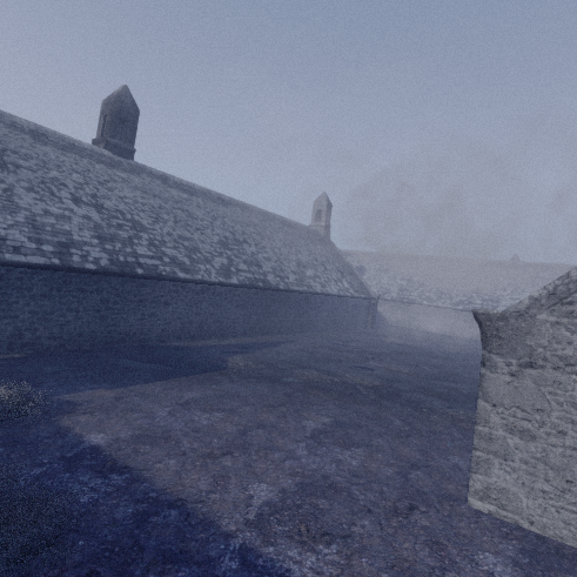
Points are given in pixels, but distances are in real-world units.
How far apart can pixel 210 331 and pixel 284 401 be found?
8942 millimetres

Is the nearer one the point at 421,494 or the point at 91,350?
the point at 421,494

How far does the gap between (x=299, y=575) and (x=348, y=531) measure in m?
1.17

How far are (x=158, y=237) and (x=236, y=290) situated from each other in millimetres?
4918

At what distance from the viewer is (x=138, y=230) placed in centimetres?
1694

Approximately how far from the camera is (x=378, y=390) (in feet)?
44.4

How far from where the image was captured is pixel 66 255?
13.0 meters

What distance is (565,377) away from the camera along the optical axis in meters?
6.03

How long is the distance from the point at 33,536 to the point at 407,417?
9.05 metres

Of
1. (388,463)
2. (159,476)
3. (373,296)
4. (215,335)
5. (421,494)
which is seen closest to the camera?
(159,476)

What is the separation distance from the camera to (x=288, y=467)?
718cm

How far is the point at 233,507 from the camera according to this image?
577 cm

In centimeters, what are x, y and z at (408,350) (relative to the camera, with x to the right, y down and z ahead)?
(765, 389, 2449)

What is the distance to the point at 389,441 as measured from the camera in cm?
907

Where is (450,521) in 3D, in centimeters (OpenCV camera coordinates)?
(252, 359, 619)

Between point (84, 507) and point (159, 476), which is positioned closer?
point (84, 507)

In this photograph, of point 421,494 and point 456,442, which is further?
point 456,442

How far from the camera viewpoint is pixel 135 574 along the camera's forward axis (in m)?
4.35

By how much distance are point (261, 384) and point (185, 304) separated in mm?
6820

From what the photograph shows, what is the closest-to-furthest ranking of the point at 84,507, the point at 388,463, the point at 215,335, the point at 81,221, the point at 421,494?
the point at 84,507
the point at 421,494
the point at 388,463
the point at 81,221
the point at 215,335

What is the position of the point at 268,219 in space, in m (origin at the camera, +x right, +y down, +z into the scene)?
(-1.67, -5.84, 30.85)

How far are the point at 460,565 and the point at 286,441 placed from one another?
12.6ft

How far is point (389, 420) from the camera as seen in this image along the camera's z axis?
1056 cm
